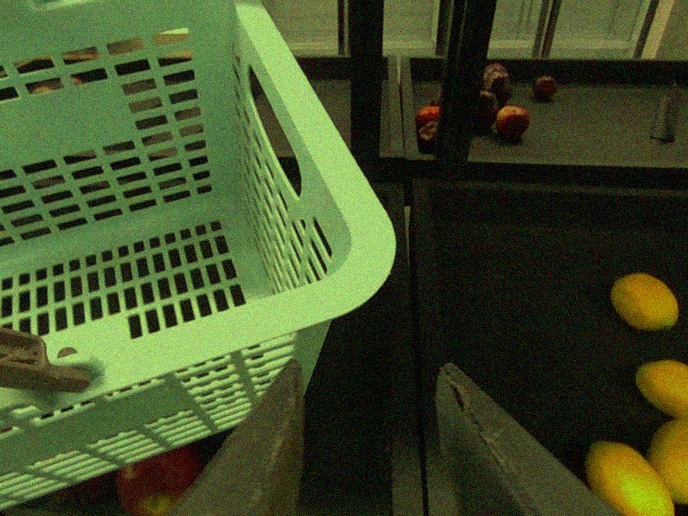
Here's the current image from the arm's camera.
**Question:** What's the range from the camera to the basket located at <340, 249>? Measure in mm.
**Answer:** 220mm

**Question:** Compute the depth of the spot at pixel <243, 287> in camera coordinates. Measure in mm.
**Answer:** 411mm

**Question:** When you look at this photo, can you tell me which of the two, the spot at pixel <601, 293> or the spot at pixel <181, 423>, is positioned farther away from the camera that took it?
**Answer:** the spot at pixel <601, 293>

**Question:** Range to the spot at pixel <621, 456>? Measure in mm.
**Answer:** 484mm

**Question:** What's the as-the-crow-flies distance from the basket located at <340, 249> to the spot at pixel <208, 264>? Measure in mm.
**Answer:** 240mm

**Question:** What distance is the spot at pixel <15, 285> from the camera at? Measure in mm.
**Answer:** 411mm

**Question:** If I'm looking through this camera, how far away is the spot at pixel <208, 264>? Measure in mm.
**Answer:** 430mm

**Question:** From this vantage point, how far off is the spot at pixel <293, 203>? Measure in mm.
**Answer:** 285mm

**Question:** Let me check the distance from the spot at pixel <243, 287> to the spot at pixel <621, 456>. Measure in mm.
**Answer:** 394mm

